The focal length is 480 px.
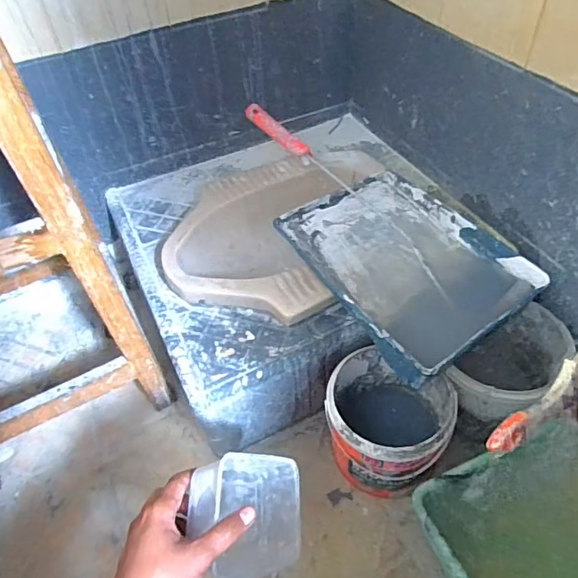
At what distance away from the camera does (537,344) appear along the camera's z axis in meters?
0.818

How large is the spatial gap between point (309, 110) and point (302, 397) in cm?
68.2

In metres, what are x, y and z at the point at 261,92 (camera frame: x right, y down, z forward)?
(-0.062, -0.437, 1.075)

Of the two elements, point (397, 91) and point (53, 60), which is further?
point (397, 91)

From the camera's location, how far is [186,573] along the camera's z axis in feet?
1.351

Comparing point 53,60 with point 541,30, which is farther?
point 53,60

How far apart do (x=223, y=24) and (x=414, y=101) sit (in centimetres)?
40.5

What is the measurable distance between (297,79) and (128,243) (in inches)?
20.62

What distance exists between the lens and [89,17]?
0.843 meters

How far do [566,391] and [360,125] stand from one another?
0.847m

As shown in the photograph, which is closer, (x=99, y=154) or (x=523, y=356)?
(x=523, y=356)

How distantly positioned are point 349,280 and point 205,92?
543mm

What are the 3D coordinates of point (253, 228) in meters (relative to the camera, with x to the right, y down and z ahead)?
(-0.072, -0.124, 0.987)

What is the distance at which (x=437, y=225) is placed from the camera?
0.858 meters

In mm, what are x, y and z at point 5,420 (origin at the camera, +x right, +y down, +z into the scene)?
(-439, 203, 751)

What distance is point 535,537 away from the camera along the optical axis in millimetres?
654

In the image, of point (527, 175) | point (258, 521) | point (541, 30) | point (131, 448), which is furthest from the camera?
point (131, 448)

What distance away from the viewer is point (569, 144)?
0.698m

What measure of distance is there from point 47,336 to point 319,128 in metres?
0.795

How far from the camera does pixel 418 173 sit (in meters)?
1.049

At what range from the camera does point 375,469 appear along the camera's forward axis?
0.727 metres

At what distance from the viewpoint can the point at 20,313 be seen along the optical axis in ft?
3.640

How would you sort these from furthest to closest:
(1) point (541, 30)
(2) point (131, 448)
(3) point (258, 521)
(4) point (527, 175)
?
1. (2) point (131, 448)
2. (4) point (527, 175)
3. (1) point (541, 30)
4. (3) point (258, 521)
